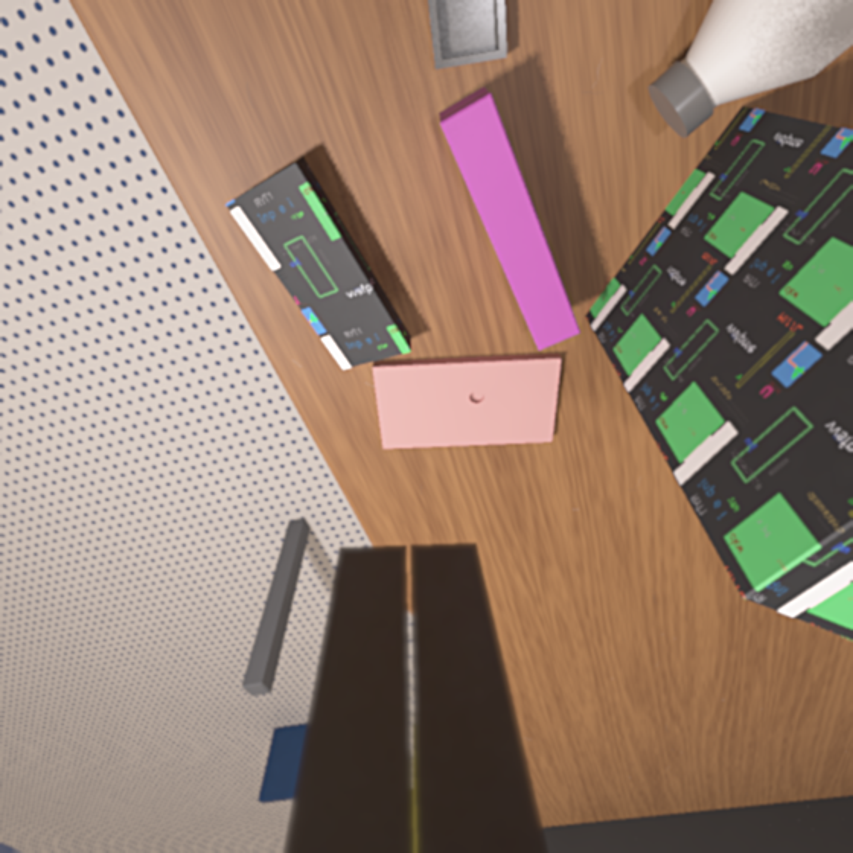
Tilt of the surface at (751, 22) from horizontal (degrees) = 41
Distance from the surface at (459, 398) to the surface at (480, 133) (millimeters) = 174
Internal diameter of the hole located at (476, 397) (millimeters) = 11
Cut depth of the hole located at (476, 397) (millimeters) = 4
